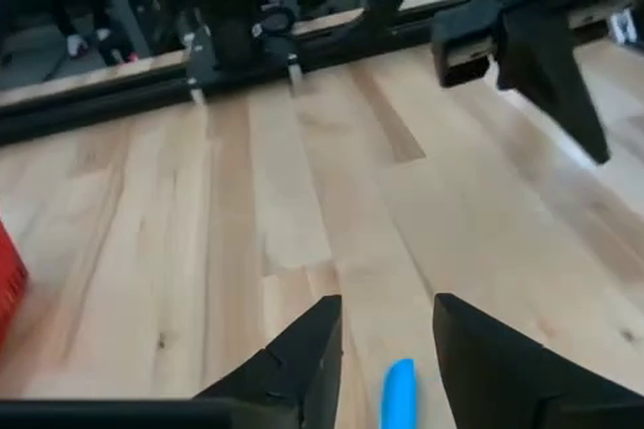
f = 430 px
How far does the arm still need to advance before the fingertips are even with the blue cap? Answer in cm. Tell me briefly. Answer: 4.7 cm.
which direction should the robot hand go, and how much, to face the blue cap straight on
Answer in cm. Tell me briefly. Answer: 0.9 cm right and 6.7 cm down in the tool frame.
